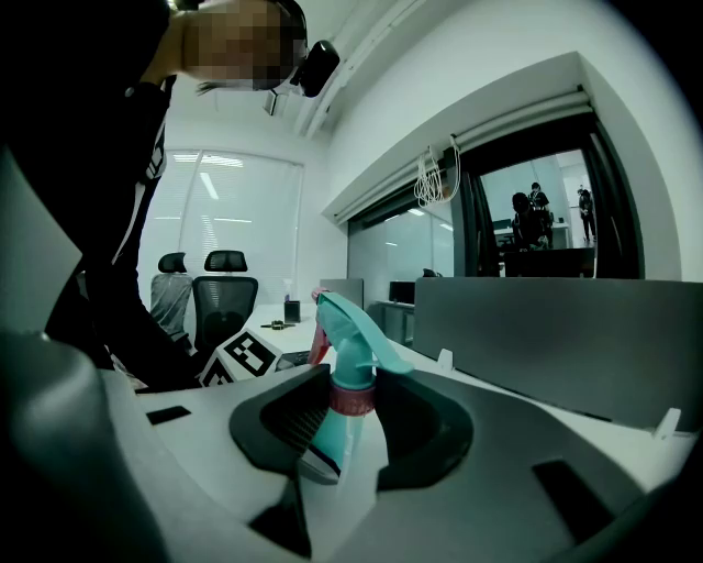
Operator: As seen in the photo, which lies farther from the camera: pixel (x=378, y=181) or pixel (x=475, y=262)?
Robot: Pixel (x=378, y=181)
Operator: Check which of pixel (x=389, y=199) and pixel (x=367, y=166) is farther from the camera.
Robot: Pixel (x=389, y=199)
Operator: distance camera pixel (x=214, y=174)
Use cm. A rough figure will do.
Robot: 126 cm
Operator: What's the camera depth reading for pixel (x=265, y=175) in cm? A rough figure will do.
Robot: 151 cm
Operator: How far does the camera sit from pixel (x=437, y=320) in cm? A rough figure will do.
Robot: 43 cm
